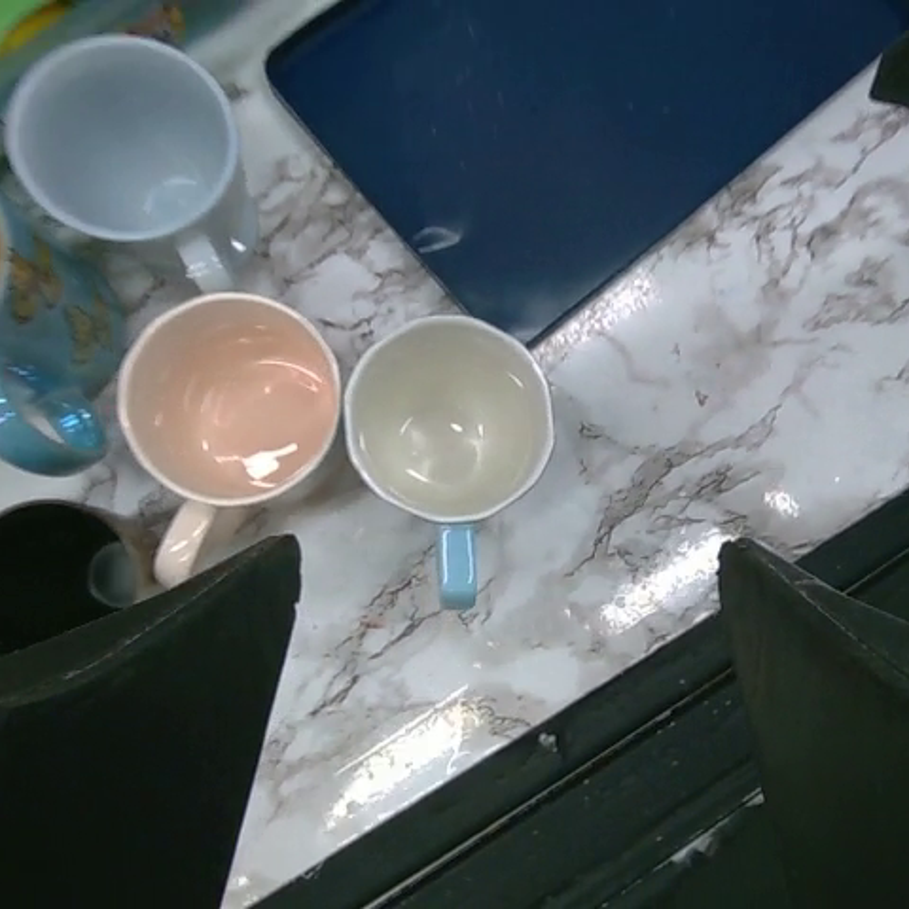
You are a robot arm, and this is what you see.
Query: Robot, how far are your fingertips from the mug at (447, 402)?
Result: 255mm
